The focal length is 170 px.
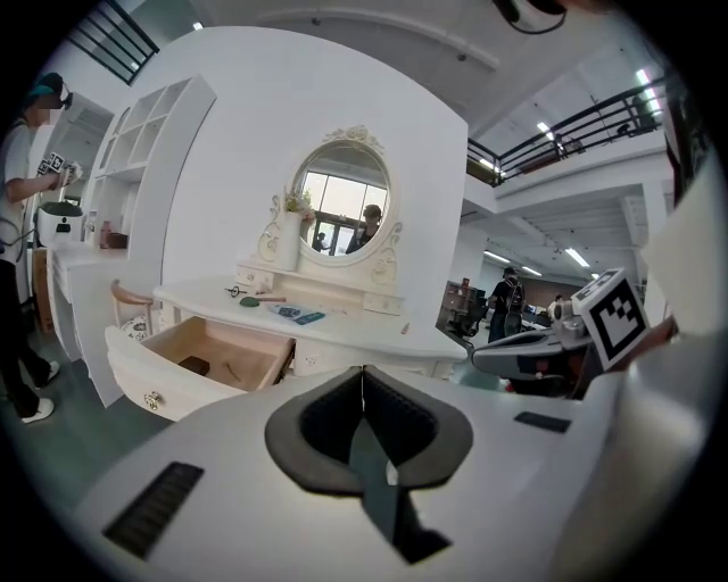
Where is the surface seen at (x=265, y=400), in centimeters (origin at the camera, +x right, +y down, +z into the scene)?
(-4.5, 5.3, 6.5)

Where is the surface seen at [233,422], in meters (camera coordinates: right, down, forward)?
(-0.050, 0.053, 0.046)

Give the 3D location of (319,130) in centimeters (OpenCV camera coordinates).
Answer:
(-21.4, -78.0, 66.3)

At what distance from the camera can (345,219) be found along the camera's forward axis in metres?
0.784

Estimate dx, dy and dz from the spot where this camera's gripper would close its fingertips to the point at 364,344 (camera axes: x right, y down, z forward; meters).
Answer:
(-0.002, 0.093, 0.303)

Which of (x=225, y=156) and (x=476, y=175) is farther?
(x=476, y=175)

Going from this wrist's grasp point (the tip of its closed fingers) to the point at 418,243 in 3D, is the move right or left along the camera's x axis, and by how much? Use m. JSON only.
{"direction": "right", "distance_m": 0.273}

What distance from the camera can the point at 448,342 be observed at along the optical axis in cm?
52.0

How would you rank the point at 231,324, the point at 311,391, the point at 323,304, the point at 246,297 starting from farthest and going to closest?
1. the point at 323,304
2. the point at 246,297
3. the point at 231,324
4. the point at 311,391

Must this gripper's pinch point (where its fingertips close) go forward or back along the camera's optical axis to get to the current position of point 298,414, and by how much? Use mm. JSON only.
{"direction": "back", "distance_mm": 54}

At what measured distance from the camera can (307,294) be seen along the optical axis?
27.97 inches

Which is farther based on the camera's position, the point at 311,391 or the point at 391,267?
the point at 391,267

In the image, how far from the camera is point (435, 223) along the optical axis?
82.7cm

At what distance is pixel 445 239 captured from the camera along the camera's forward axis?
85.3 centimetres

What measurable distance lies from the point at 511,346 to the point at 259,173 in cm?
106.5

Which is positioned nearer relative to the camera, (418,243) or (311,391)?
(311,391)

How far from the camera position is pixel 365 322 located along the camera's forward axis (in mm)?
558

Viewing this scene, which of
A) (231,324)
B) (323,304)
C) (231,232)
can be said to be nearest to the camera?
(231,324)

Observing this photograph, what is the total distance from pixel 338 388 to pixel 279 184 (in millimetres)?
902

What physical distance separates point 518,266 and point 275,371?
21.694 ft

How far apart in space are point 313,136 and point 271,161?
0.242 m

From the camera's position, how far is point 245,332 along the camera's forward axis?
0.443 meters

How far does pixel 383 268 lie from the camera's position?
2.630 feet

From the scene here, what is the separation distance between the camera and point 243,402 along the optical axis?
0.060 m

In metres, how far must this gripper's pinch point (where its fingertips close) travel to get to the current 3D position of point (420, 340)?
0.435

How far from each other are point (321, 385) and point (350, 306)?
2.023ft

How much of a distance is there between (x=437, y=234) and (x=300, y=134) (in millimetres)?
874
